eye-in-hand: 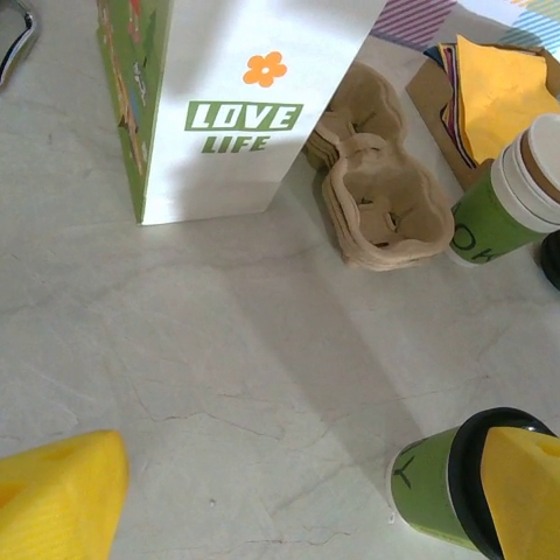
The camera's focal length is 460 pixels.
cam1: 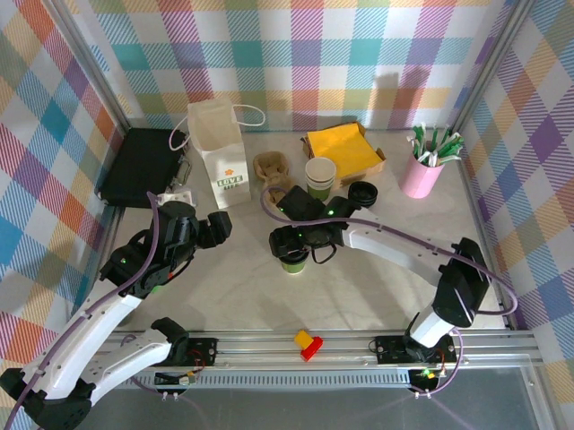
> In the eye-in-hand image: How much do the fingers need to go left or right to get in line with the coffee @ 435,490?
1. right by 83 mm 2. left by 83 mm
1
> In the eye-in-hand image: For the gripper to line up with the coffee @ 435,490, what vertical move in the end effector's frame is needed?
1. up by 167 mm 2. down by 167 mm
2
